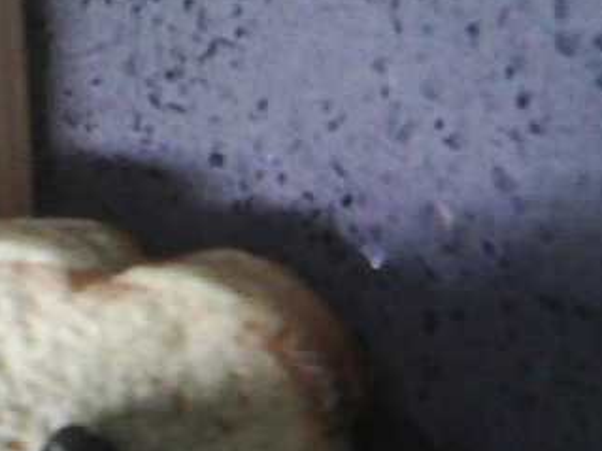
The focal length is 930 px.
**Question:** Compute the depth of the point at x=391, y=416 in camera coordinates. Give it in cm. Roughly is fine.
**Answer:** approx. 11 centimetres

**Question:** Which one's nearer, the point at x=91, y=408 or the point at x=155, y=250?
**Answer:** the point at x=91, y=408

**Question:** what depth is the point at x=44, y=159 at
Give it in cm. Roughly is fine.
**Answer:** approx. 15 centimetres

**Question:** So how far away from us is the point at x=467, y=87 in this picture? Give it in cm. Roughly is fine.
**Answer:** approx. 13 centimetres

**Question:** What's the distance to the point at x=278, y=308 from the camera position? Give it in cm. Roughly is fine.
**Answer:** approx. 10 centimetres

**Question:** What's the 3D distance the point at x=91, y=408 to the point at x=155, y=250? Give it in cm. Roughly is fine.
**Answer:** approx. 4 centimetres

**Question:** What's the z-distance of the point at x=70, y=363 from the camera? Give it in cm. Roughly is fine.
**Answer:** approx. 11 centimetres

**Question:** How much is the distance from the point at x=278, y=308 to the point at x=467, y=87? Give it in cm. Roughly is fine.
**Answer:** approx. 4 centimetres

